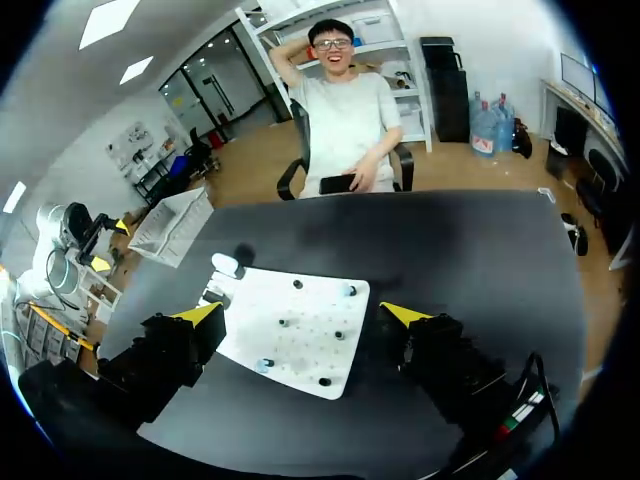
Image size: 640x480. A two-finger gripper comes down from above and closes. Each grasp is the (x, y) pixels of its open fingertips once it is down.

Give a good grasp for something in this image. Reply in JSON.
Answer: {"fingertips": [[223, 282], [236, 256]]}

